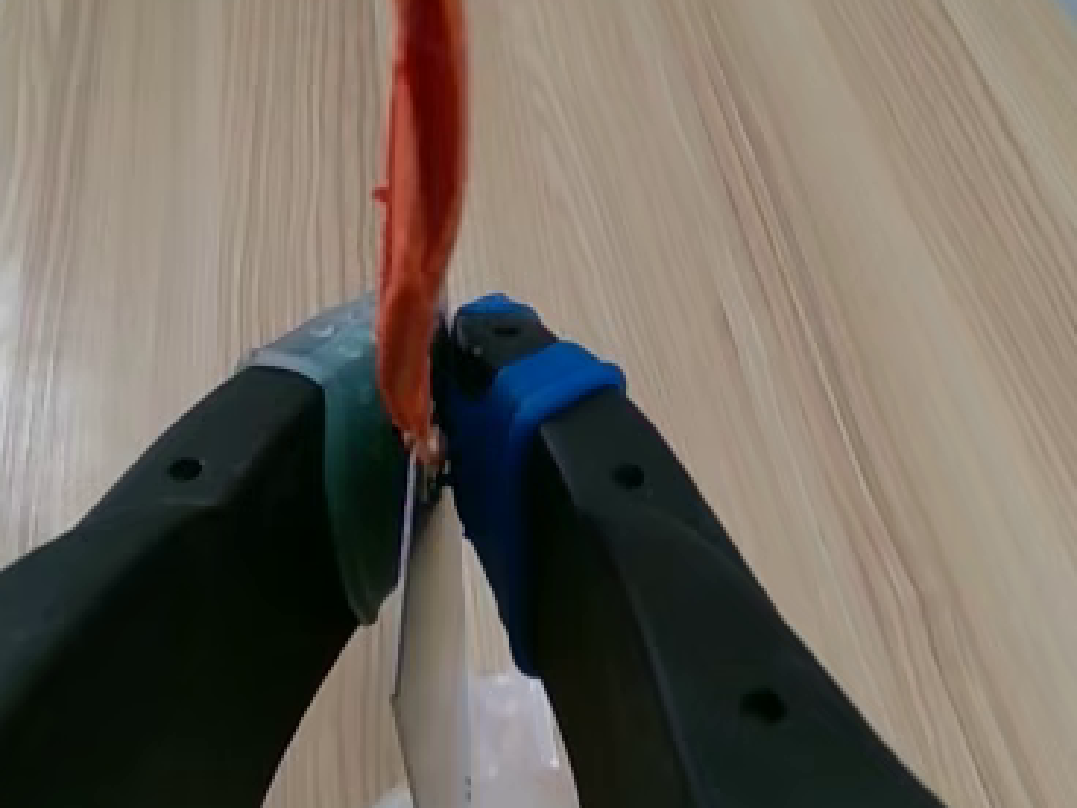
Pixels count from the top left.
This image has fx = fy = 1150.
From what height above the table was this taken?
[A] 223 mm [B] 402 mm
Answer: [B] 402 mm
